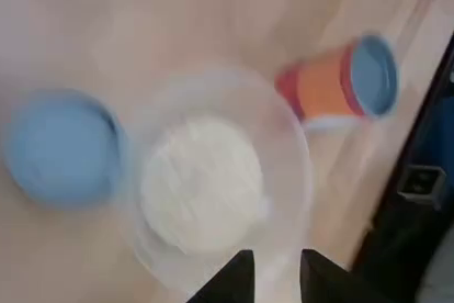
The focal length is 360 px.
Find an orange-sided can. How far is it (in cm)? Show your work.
Location: (338, 88)
Edge pixels: (327, 53), (353, 119)
Size in the image = sqrt((353 - 327)^2 + (119 - 53)^2) = 71 px
Physical size: about 5.6 cm
Depth = focal length * physical size / size in the image = 360 * 5.6 / 71 = 28.4 cm
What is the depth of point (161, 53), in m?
0.259
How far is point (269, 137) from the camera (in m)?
0.292
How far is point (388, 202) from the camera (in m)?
0.432
